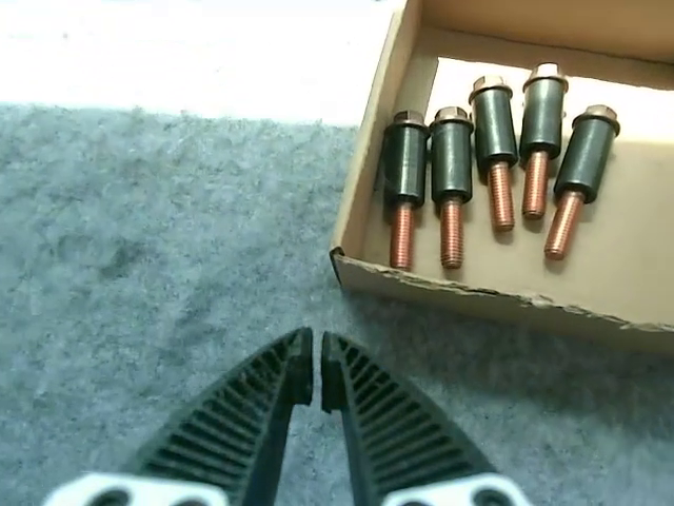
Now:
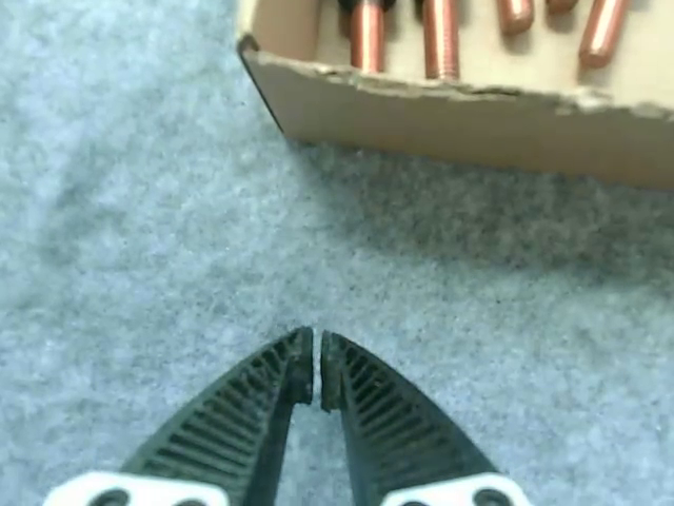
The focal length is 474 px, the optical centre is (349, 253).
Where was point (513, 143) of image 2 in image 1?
[497, 311]
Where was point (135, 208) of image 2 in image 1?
[232, 328]
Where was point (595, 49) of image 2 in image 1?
[554, 249]
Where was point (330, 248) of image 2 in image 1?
hidden
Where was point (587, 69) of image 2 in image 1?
[550, 259]
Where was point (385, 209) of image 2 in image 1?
[408, 343]
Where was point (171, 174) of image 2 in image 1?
[260, 306]
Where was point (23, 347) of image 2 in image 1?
[138, 423]
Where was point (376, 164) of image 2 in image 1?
[403, 310]
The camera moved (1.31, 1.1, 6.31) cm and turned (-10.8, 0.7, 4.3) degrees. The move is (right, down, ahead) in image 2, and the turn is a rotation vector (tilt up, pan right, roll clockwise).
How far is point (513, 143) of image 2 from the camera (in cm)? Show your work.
In image 1: (497, 311)
Lens distortion: small
With the camera's turn undone = (497, 311) rotated by (10.8, -0.7, -4.3) degrees = (491, 210)
Shift in y = 210 − 143 = 67 px
Pixels from centre = 210 − 253 = -43 px
Depth = (focal length × move down − pixels from centre × move ahead) / shift = (474 × 1.1 − (-43) × 6.31) / 67 = (521.4 − (-271.33)) / 67 = 792.73 / 67 = 11.8 cm
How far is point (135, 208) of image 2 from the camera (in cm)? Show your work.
In image 1: (232, 328)
Lens distortion: small
With the camera's turn undone = (232, 328) rotated by (10.8, -0.7, -4.3) degrees = (230, 247)
Shift in x = 230 − 135 = 95 px
Pixels from centre = 230 − 349 = -119 px
Depth = (focal length × move right − pixels from centre × move ahead) / shift = (474 × 1.31 − (-119) × 6.31) / 95 = (620.94 − (-750.89)) / 95 = 1371.83 / 95 = 14.4 cm
